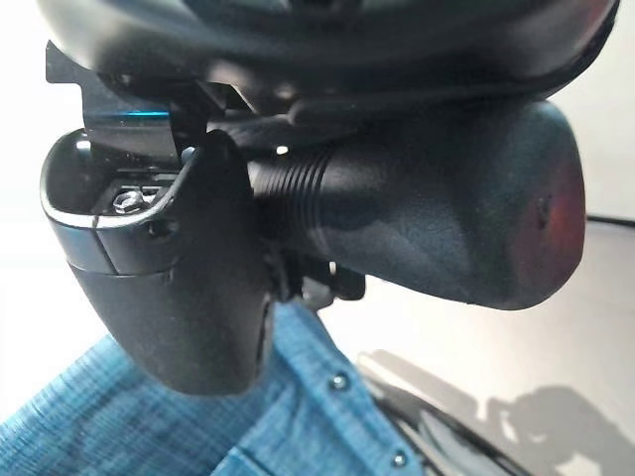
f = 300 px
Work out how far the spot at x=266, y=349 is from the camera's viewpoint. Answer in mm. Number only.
92
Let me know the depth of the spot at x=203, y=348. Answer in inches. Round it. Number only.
3
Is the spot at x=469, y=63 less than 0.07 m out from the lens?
yes
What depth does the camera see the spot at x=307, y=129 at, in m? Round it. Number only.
0.07
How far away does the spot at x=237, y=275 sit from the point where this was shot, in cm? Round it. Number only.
7
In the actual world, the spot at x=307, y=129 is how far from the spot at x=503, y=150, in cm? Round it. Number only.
4
